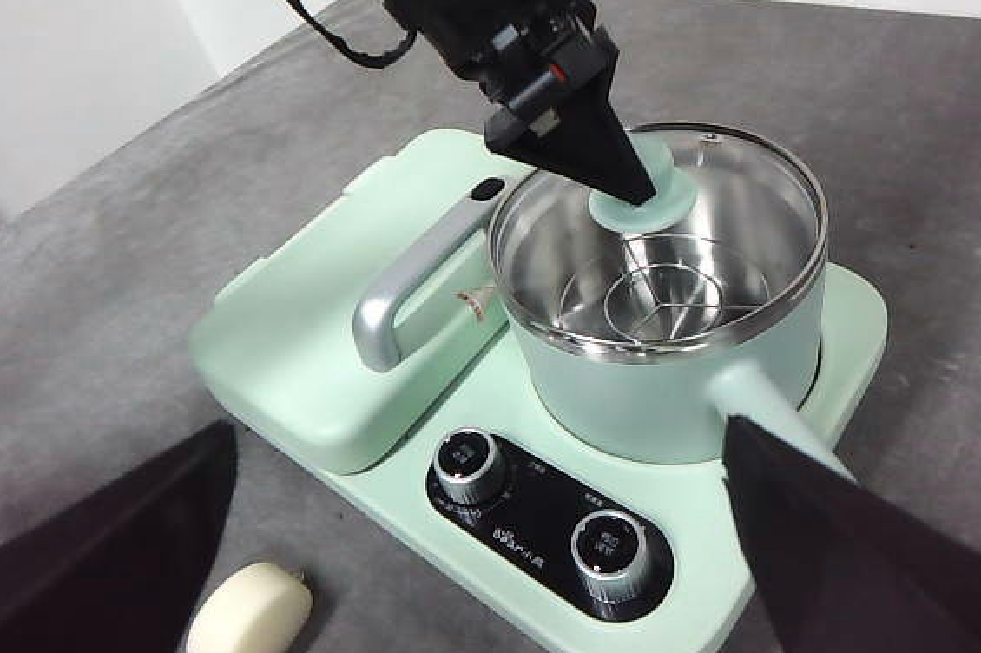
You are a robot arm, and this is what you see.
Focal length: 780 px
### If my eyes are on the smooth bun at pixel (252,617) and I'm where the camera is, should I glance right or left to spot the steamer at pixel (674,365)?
Right.

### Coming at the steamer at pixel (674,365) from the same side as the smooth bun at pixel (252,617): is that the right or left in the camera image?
Left.

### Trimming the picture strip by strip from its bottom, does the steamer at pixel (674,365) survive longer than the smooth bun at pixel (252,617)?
Yes.

